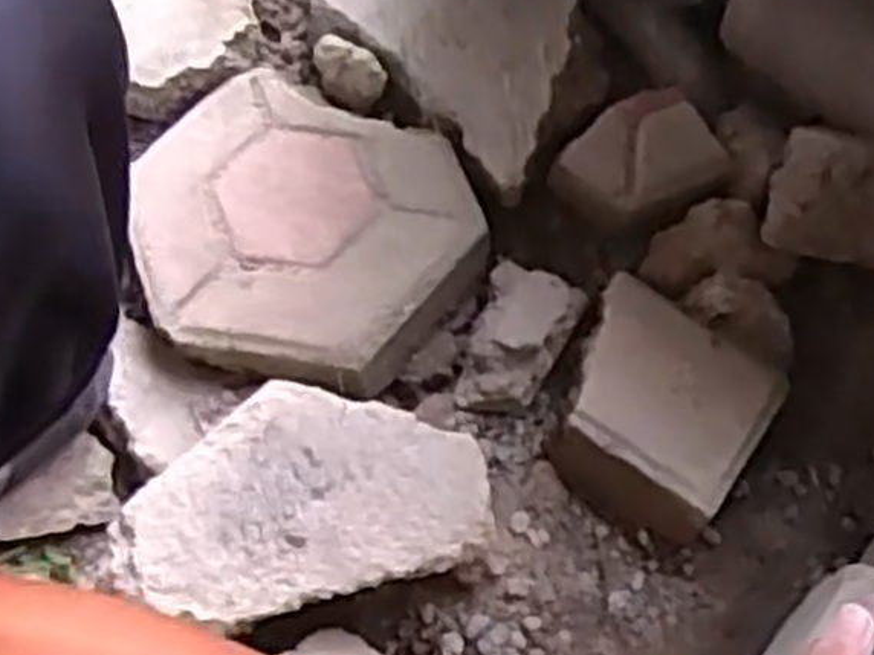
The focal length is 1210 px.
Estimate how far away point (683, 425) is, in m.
0.66
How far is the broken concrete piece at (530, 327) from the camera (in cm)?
71.5
